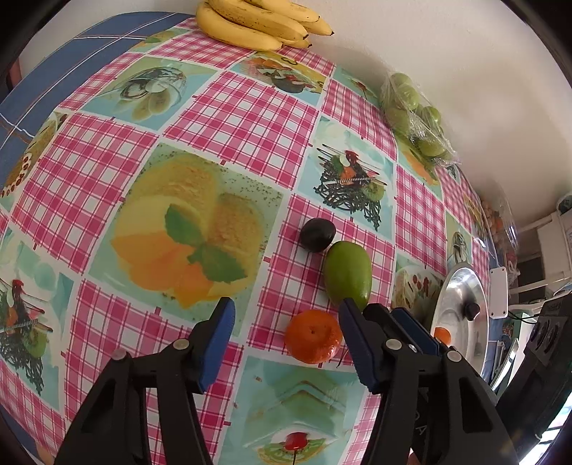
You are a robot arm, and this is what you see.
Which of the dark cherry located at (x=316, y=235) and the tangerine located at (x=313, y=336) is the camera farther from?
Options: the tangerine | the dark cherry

the dark cherry

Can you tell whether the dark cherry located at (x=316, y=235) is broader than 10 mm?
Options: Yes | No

Yes

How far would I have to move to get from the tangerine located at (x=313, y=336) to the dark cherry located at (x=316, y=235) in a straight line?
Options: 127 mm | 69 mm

69 mm

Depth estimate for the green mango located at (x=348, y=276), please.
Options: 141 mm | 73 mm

141 mm

